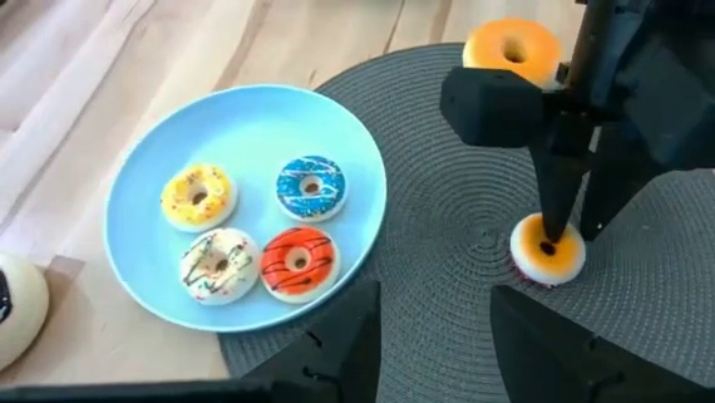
Input: how far r the fingers from the light blue plate located at column 151, row 270
In cm, please.
Output: 22.4
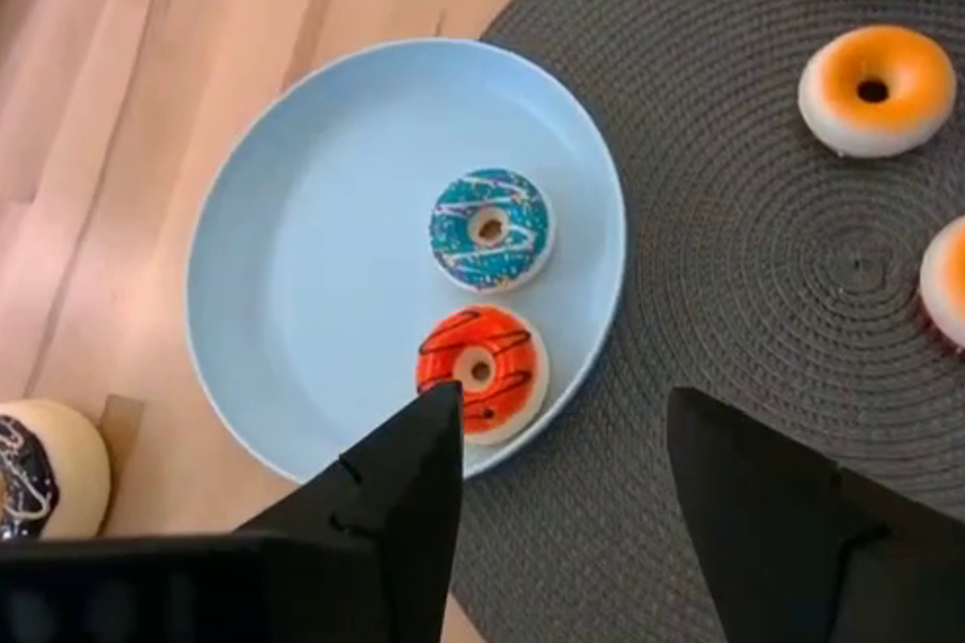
Input: how far r the fingers from the light blue plate located at column 279, row 277
In cm, please.
Output: 20.1
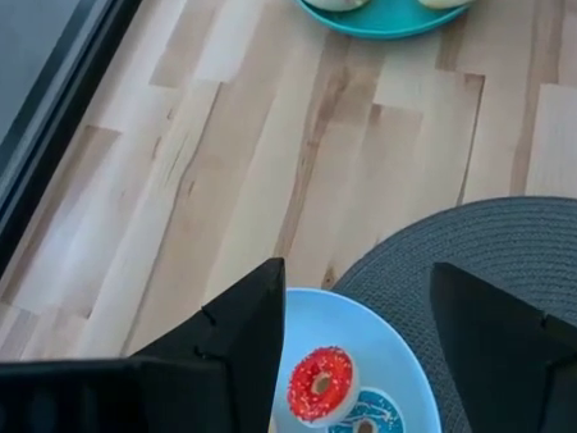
Input: how far r the fingers from the light blue plate located at column 406, row 382
In cm, please.
Output: 18.6
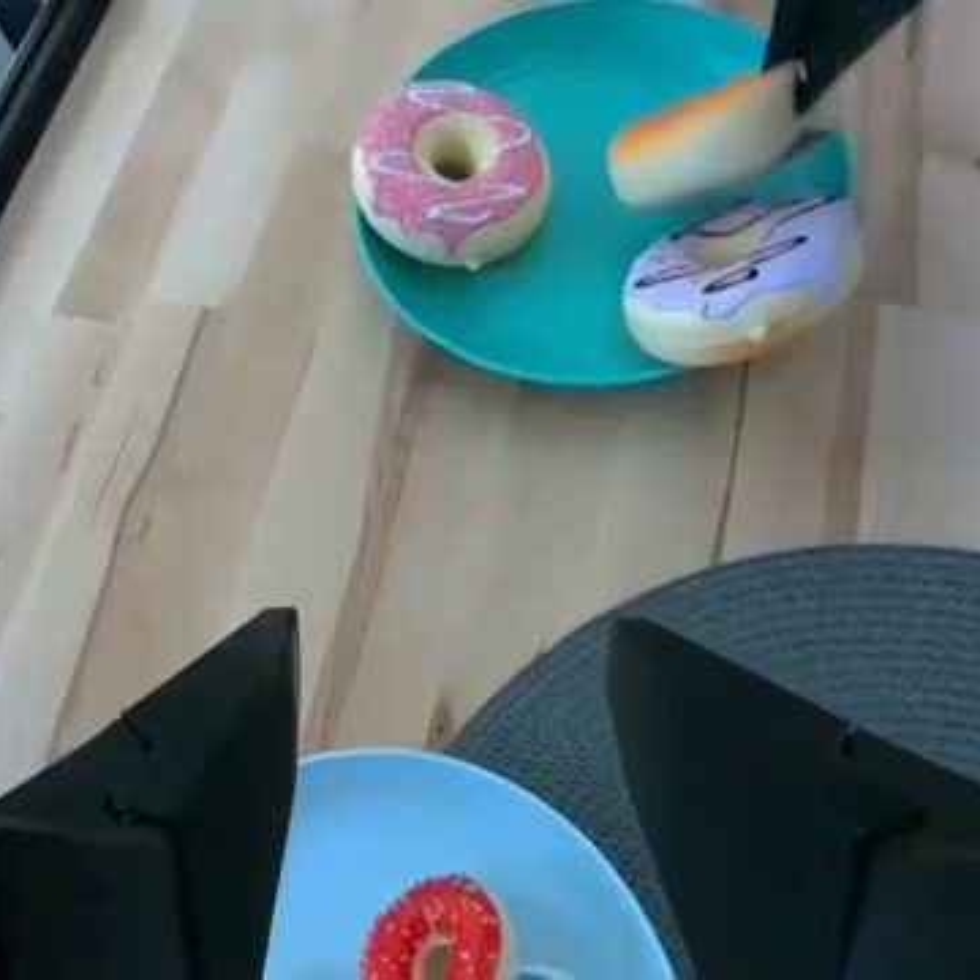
Input: how far r the fingers from the red-iced mini donut located at column 434, row 935
In cm, please.
Output: 18.6
